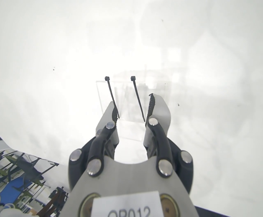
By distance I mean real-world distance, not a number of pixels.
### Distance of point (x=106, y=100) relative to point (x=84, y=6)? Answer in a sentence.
Going straight from point (x=84, y=6) to point (x=106, y=100) covers 13.6 centimeters.

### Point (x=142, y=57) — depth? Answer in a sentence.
Point (x=142, y=57) sits 13.1 centimeters from the camera.

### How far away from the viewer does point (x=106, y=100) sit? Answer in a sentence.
Point (x=106, y=100) lies at roughly 17.9 centimeters from the camera.

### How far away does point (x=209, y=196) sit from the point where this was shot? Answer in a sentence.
The distance between the lens and point (x=209, y=196) is 21.0 centimeters.

